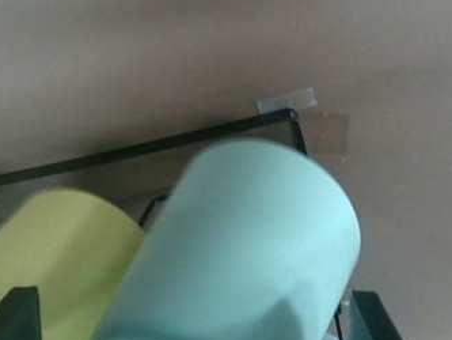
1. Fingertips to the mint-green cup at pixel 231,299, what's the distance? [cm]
From the fingertips, the distance to the mint-green cup at pixel 231,299 comes to 2.0 cm.
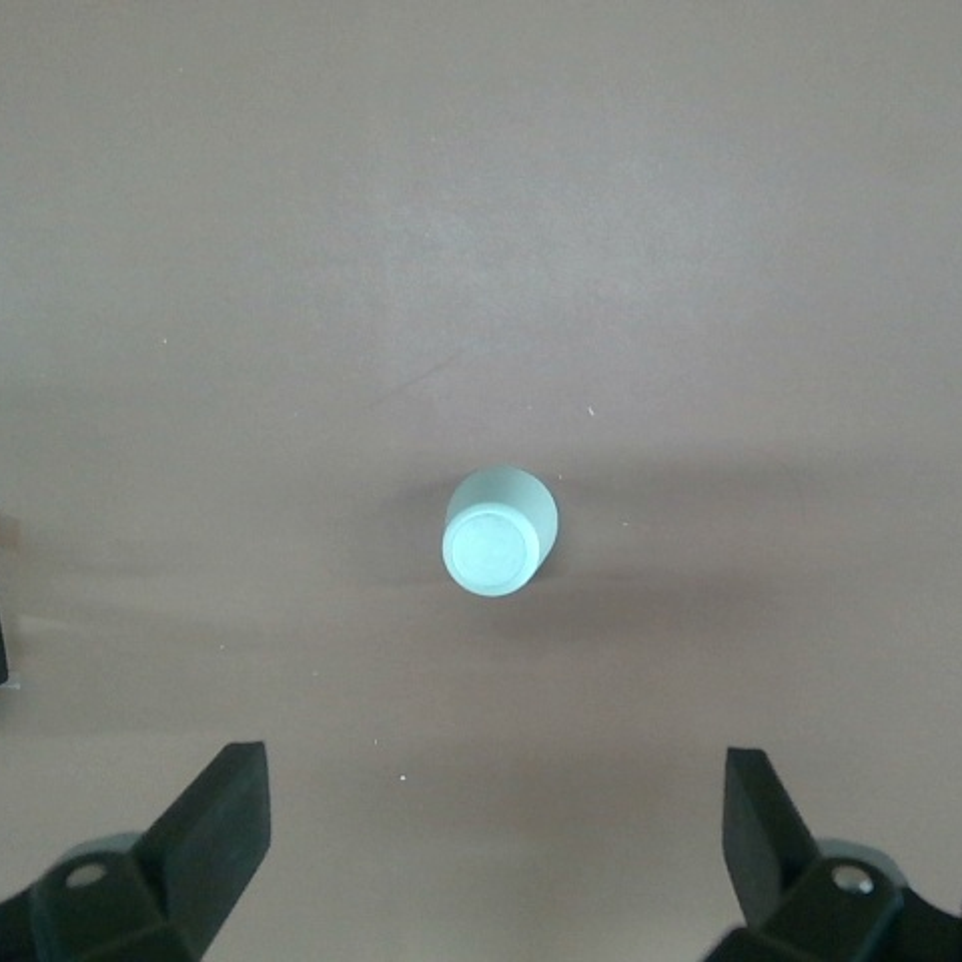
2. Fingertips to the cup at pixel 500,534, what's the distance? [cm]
From the fingertips, the distance to the cup at pixel 500,534 comes to 28.1 cm.
